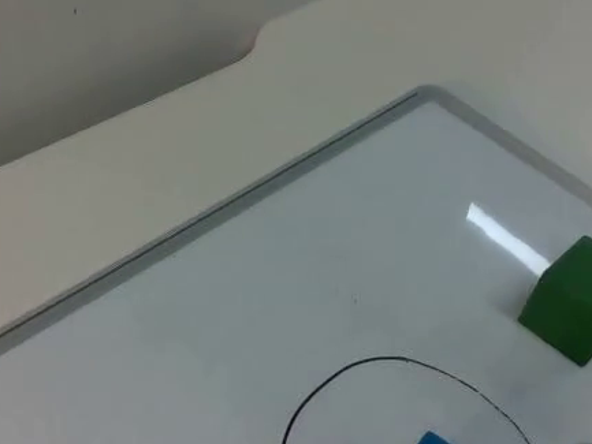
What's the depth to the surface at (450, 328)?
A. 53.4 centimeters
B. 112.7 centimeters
A
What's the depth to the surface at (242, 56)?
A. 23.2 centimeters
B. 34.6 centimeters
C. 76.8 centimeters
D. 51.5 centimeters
C
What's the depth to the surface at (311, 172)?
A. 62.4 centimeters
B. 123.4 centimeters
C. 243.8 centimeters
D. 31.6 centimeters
A
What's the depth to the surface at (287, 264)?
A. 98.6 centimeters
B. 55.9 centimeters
B
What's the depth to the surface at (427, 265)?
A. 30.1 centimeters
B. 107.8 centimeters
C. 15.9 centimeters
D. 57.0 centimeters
D
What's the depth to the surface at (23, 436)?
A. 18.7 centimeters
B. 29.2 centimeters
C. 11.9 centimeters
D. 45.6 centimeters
D
